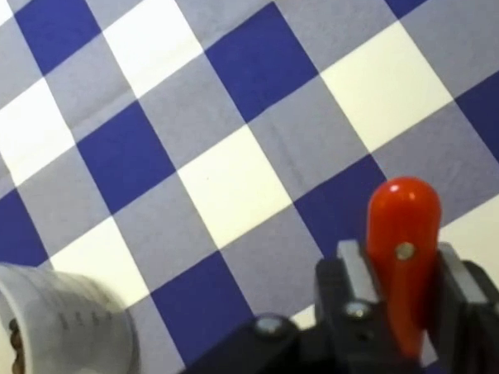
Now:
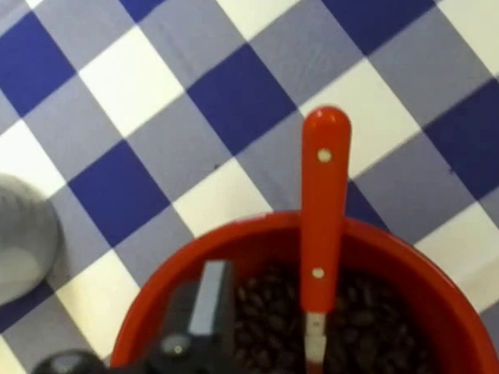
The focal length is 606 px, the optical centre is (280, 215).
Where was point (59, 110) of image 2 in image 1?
[152, 210]
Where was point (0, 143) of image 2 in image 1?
[85, 240]
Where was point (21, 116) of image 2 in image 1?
[111, 213]
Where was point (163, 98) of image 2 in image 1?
[267, 208]
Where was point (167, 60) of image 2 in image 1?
[276, 166]
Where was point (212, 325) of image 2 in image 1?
on the gripper
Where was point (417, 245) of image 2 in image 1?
out of view
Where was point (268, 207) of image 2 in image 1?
hidden
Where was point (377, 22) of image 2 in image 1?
out of view
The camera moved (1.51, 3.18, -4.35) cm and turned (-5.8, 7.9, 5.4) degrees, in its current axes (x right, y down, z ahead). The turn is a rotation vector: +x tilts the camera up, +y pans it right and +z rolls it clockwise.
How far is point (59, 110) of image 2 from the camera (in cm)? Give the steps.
Same point in image 1: (152, 210)
Lens distortion: small
Without the rotation = (152, 210) rotated by (5.8, -7.9, -5.4) degrees = (58, 164)
Parallax in y = 164 − 110 = 54 px
Pixels from centre = 164 − 215 = -51 px
Depth = (focal length × move down − pixels from centre × move ahead) / parallax = (606 × 3.18 − (-51) × (-4.35)) / 54 = (1927.08 − 221.85) / 54 = 1705.23 / 54 = 31.6 cm
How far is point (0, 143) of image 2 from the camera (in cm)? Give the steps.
Same point in image 1: (85, 240)
Lens distortion: small
Without the rotation = (85, 240) rotated by (5.8, -7.9, -5.4) degrees = (-11, 202)
Parallax in y = 202 − 143 = 59 px
Pixels from centre = 202 − 215 = -13 px
Depth = (focal length × move down − pixels from centre × move ahead) / parallax = (606 × 3.18 − (-13) × (-4.35)) / 59 = (1927.08 − 56.55) / 59 = 1870.53 / 59 = 31.7 cm
